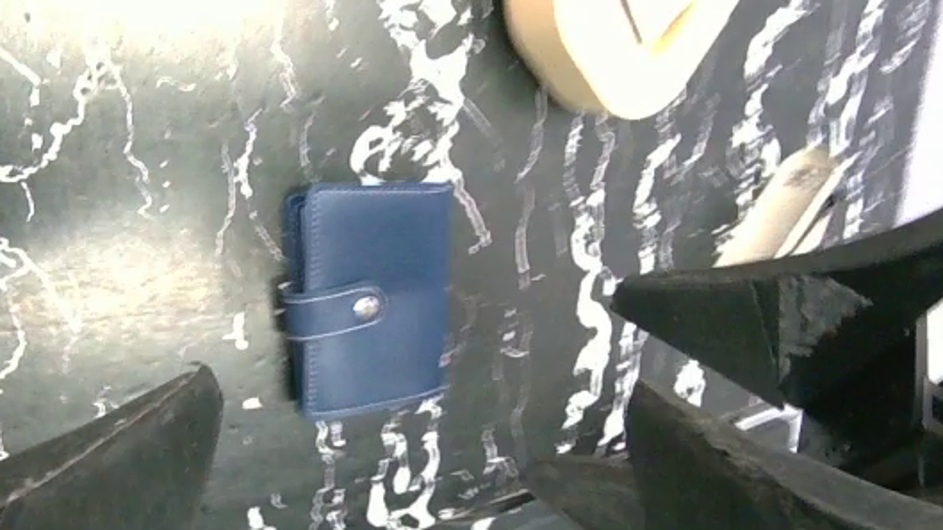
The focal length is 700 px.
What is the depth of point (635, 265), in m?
0.429
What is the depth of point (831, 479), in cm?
9.0
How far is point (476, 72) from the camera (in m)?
0.330
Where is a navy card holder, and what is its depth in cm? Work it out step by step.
Location: (366, 247)
Edge pixels: (368, 186), (368, 411)
Size in the image = 411 − 186 = 225 px
Actual size ≈ 10.2 cm
Depth = focal length × actual size ÷ size in the image = 700 × 10.2 ÷ 225 = 31.7 cm
